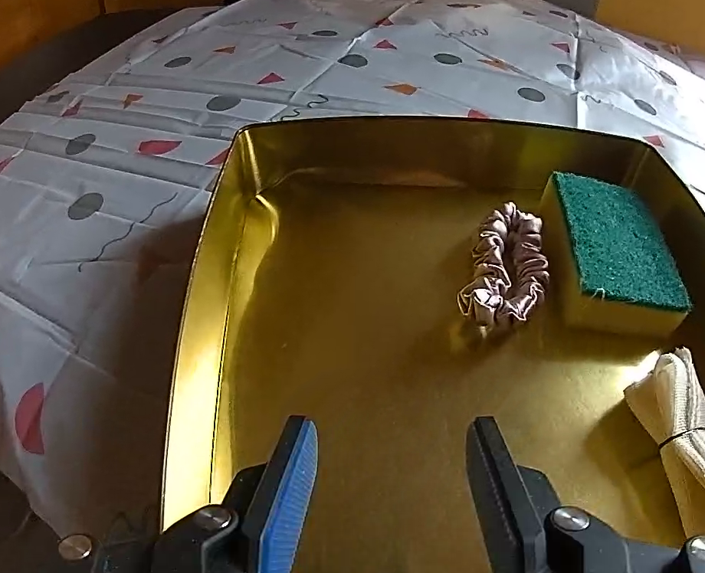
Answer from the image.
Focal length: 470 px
Q: Looking at this photo, what's the depth of the patterned white cloth located at (109, 196)?
A: The patterned white cloth located at (109, 196) sits about 30.1 centimetres away.
Q: Do you think the pink scrunchie located at (504, 270) or the tied cream cloth located at (695, 453) is closer to the camera?
A: It looks like the tied cream cloth is nearer.
Q: How far from the pink scrunchie located at (504, 270) is the green sponge located at (618, 246)?
A: Just about 6.8 centimetres.
Q: nearer the camera? the green sponge located at (618, 246) or the spot at pixel (39, 487)
A: The spot at pixel (39, 487), by the look of it.
Q: What is the depth value of the gold tray located at (218, 304)?
A: Roughly 21.7 centimetres.
Q: Figure out whether the spot at pixel (370, 168) or the spot at pixel (368, 279) is nearer the camera.
A: Closer: the spot at pixel (368, 279)
Q: how far away is the spot at pixel (386, 311) from the camera in this shot
A: The camera is 23.5 centimetres from the spot at pixel (386, 311).
